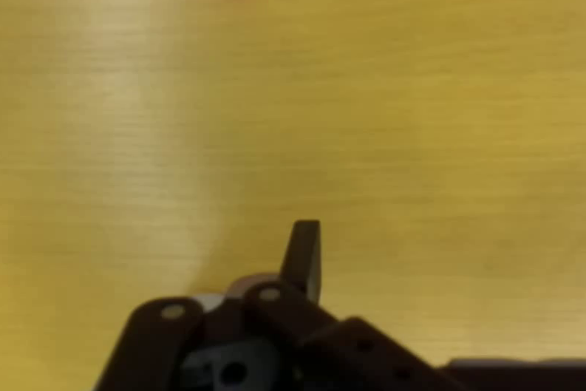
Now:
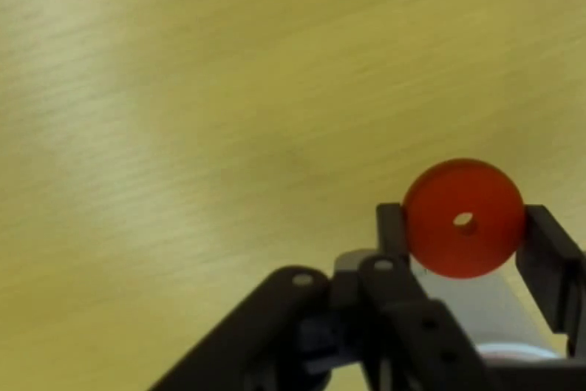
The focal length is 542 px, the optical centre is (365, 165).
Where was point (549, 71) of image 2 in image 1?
[345, 183]
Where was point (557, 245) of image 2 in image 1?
on the gripper
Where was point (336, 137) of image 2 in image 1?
[145, 177]
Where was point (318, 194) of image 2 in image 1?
[121, 222]
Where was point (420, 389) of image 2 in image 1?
on the gripper
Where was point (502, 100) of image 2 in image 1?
[299, 195]
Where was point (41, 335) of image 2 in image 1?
out of view
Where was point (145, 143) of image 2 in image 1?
out of view
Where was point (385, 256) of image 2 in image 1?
on the gripper
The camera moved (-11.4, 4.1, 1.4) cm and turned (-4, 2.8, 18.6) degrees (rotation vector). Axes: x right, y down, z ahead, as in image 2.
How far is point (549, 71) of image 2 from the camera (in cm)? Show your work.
Same point in image 1: (345, 183)
Lens distortion: small
Corrected for the turn = (345, 183) rotated by (4, -2.8, -18.6) degrees = (320, 156)
Disparity in x = 320 − 549 = -229 px
Pixels from centre = 320 − 365 = -45 px
Depth = (focal length × move right − pixels from centre × move ahead) ÷ disparity = (542 × (-11.4) − (-45) × 1.4) ÷ (-229) = (-6178.8 − (-63)) ÷ (-229) = -6115.8 ÷ (-229) = 26.7 cm
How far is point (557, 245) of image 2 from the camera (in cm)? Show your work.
Same point in image 1: it moves with the camera, so can't triangulate
Depth by eye ≈ 13.8 cm
